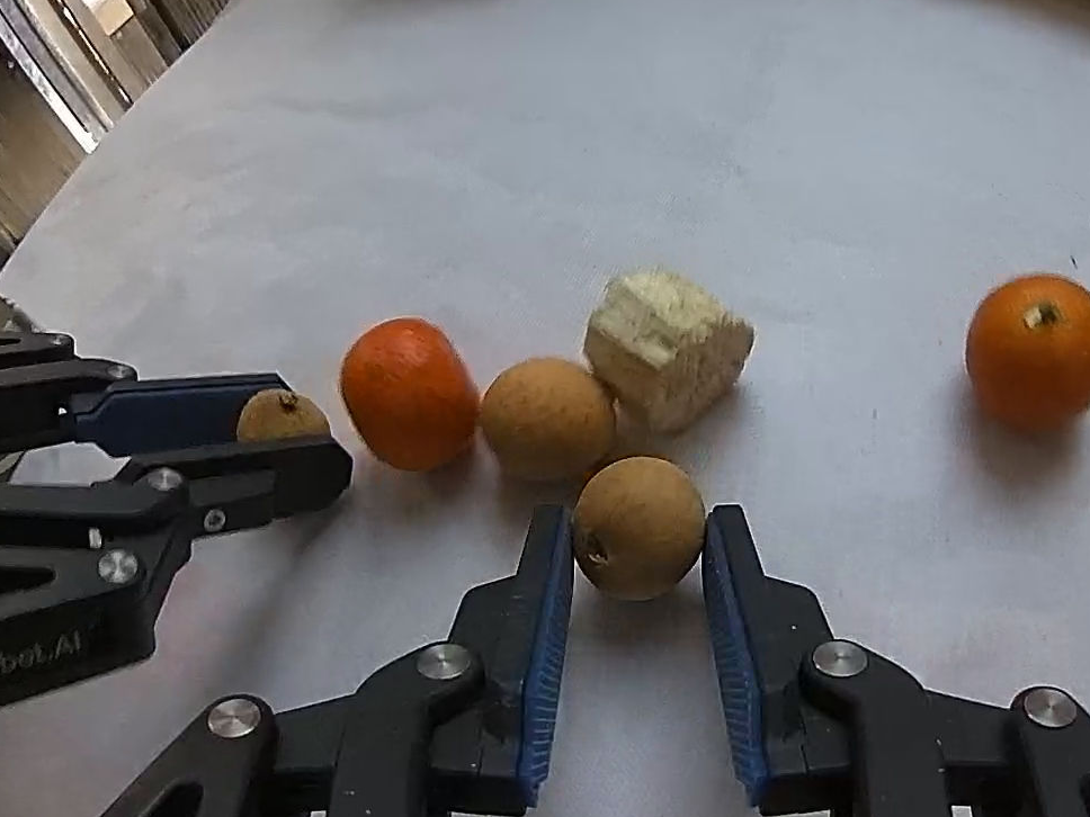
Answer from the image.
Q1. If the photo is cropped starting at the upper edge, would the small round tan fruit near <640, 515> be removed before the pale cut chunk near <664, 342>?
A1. No.

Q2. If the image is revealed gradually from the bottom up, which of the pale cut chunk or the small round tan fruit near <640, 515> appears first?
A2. The small round tan fruit.

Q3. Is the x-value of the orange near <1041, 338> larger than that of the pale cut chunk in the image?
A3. Yes.

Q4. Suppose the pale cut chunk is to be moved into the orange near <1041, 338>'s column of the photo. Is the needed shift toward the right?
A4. Yes.

